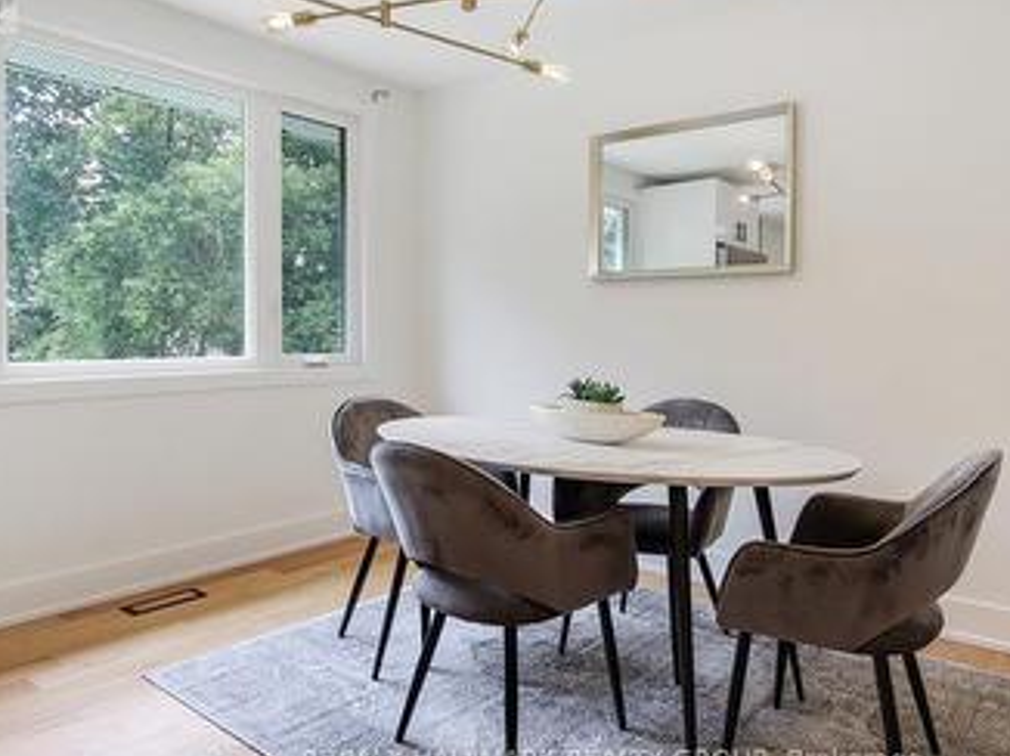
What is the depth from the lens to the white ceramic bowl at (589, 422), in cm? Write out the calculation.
Edges: (534, 414), (662, 424)
True size parallel to the image plane ≈ 36.5 cm
Size in the image = √((662 − 534)² + (424 − 414)²) = 128 px
Focal length ≈ 740 px
Distance from the camera = focal length × true size ÷ size in the image = 740 × 36.5 ÷ 128 = 211.0 cm
